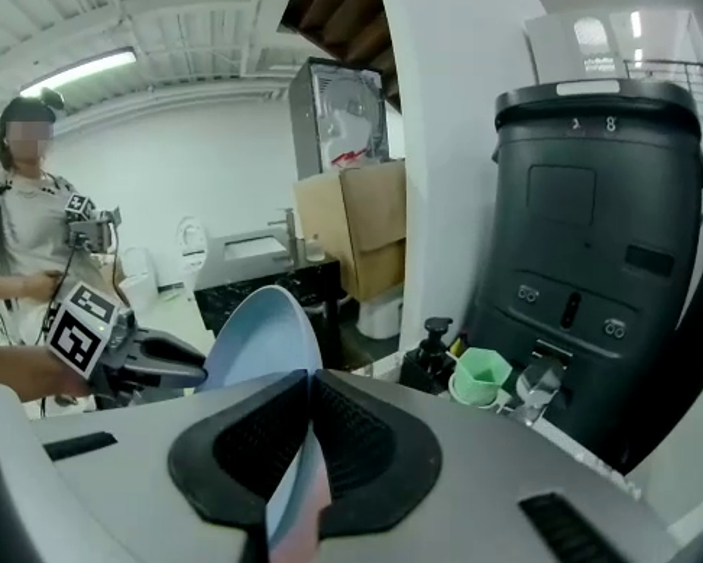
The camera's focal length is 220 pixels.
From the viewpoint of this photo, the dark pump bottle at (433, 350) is 340 mm away.
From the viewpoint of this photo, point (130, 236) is 1879 mm away.
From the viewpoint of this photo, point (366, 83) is 1181 mm away.
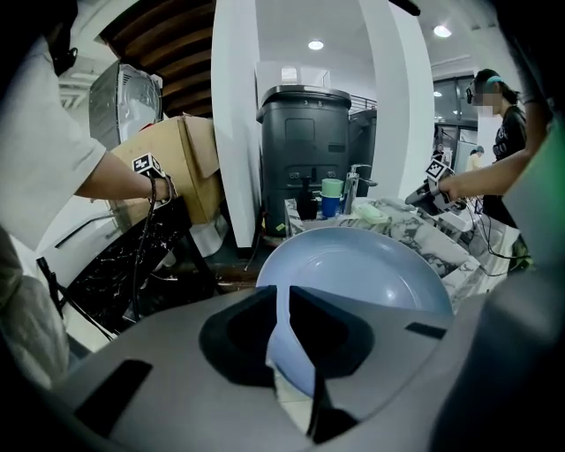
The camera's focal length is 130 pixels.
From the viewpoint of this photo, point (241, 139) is 700 mm away.
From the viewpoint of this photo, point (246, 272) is 831 mm away.
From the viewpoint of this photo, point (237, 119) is 584 mm away.
